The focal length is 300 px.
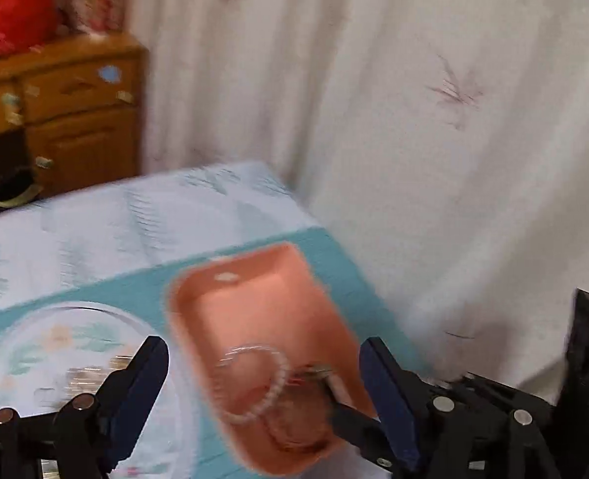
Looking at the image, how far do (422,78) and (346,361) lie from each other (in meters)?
0.256

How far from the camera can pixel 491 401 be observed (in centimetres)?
12.9

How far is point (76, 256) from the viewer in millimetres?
252

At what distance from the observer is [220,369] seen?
23.0 cm

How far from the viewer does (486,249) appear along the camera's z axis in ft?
0.778

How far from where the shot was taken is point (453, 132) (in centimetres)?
22.2

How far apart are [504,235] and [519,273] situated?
0.120 feet

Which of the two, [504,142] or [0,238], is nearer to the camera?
[504,142]

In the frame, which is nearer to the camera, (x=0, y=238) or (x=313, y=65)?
(x=0, y=238)

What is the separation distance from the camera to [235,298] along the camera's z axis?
0.925 ft

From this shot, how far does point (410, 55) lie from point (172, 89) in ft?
1.689

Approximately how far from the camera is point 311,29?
32.7 centimetres

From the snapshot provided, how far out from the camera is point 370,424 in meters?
0.120

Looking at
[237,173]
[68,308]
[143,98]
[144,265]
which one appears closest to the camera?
[68,308]

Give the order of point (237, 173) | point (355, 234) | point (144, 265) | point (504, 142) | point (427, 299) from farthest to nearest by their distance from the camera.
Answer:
point (237, 173), point (355, 234), point (427, 299), point (144, 265), point (504, 142)

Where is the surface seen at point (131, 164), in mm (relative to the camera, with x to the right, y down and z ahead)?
(-508, -249, 841)

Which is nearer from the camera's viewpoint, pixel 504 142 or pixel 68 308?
pixel 504 142

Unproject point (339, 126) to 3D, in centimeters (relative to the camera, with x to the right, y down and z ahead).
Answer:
(5.3, -12.6, 32.1)

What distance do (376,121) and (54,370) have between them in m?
0.373

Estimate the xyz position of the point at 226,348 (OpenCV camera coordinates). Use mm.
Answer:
(-57, 94, 245)

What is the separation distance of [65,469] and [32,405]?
0.680ft

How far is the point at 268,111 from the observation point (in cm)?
45.6

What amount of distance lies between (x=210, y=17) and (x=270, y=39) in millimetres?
124
